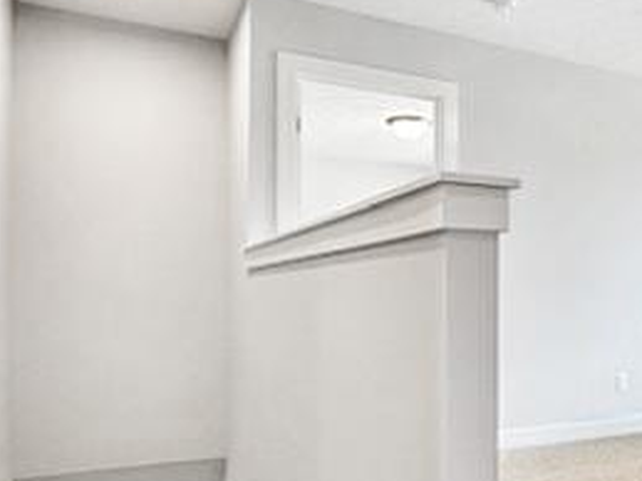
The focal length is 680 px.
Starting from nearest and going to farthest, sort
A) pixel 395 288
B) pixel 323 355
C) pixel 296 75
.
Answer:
pixel 395 288 < pixel 323 355 < pixel 296 75

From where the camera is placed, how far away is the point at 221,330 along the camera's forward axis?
166 inches

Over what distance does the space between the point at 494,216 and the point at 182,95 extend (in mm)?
3241

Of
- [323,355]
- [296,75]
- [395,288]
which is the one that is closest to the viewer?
[395,288]

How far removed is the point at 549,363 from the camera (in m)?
4.02

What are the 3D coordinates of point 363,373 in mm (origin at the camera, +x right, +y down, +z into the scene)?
(122, 354, 1807)

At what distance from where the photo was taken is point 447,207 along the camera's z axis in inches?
52.0

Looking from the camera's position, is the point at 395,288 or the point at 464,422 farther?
the point at 395,288

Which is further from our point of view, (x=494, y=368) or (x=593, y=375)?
(x=593, y=375)

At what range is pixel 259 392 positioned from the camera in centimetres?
326

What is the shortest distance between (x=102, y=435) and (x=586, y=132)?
3.38 meters

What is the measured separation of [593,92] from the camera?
4299mm

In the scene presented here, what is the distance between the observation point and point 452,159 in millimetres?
3988

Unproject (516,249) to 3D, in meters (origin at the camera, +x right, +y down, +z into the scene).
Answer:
(1.20, 0.05, 4.03)

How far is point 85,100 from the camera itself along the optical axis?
4.16 meters

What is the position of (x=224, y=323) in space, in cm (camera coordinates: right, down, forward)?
(-50, 50, 420)

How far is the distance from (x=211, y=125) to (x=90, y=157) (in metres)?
0.65

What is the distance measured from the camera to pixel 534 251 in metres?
4.07

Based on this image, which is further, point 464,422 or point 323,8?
point 323,8

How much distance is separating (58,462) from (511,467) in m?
2.42

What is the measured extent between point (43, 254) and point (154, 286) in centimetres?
54

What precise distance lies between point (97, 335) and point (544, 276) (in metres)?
2.56

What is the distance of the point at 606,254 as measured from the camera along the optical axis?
4214 millimetres
